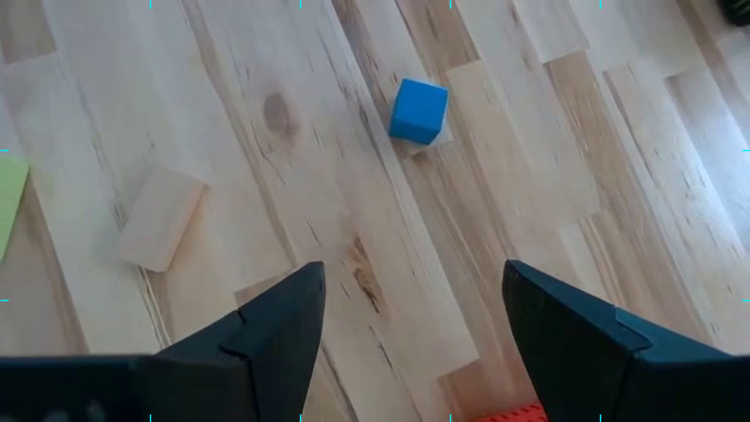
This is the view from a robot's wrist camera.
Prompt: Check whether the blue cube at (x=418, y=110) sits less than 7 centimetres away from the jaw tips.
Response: No

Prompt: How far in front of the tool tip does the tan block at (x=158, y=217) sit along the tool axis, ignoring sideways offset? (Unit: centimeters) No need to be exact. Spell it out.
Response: Twelve centimetres

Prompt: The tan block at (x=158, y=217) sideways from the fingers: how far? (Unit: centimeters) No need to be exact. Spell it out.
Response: Fifteen centimetres to the left

